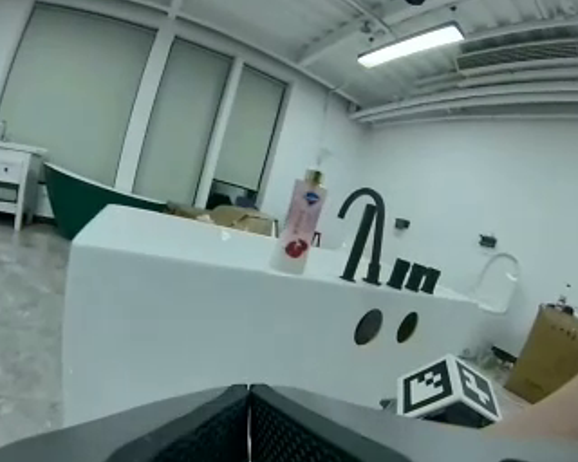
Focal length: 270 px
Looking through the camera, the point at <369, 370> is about 0.77 m away.
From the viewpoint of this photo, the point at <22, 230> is 1.88 m away.
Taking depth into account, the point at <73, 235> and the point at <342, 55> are 3.75 m apart.
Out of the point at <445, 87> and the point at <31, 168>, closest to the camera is the point at <31, 168>.
